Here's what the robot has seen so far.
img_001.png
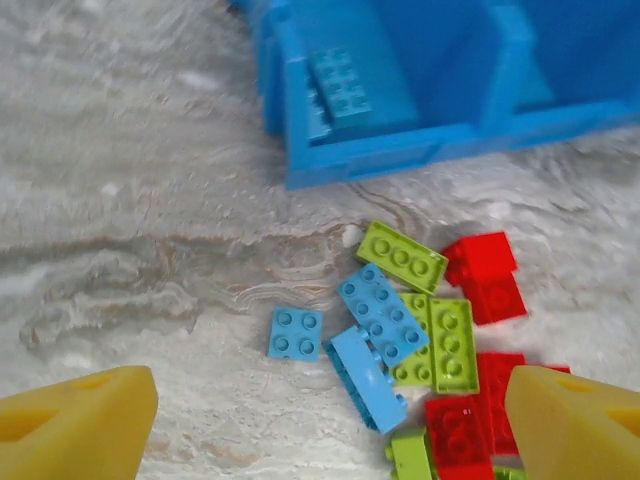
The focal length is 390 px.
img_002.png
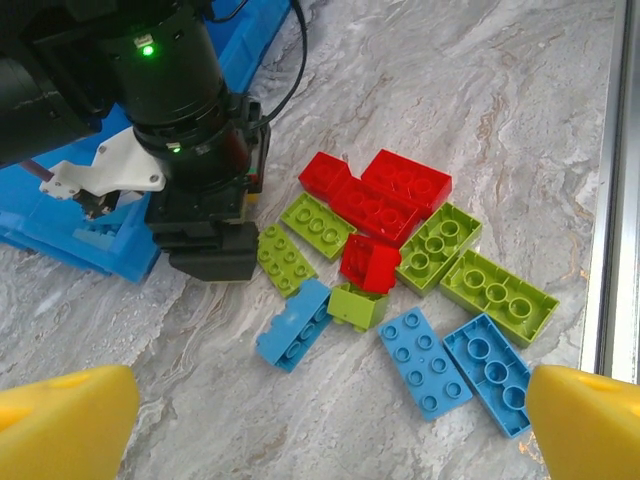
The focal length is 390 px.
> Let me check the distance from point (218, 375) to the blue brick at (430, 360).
The distance is about 0.160 m.
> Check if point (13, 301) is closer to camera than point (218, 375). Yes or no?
No
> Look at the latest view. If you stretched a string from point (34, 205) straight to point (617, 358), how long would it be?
That's roughly 0.564 m.
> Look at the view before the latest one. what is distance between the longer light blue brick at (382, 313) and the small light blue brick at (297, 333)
Somewhere around 0.056 m.
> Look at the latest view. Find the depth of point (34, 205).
Point (34, 205) sits about 0.447 m away.
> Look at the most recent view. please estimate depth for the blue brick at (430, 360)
The blue brick at (430, 360) sits about 0.242 m away.
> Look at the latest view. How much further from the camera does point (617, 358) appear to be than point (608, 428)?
0.166 m.
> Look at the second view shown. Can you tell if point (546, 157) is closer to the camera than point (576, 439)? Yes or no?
No
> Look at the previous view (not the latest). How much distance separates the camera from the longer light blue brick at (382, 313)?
0.255 m or so.
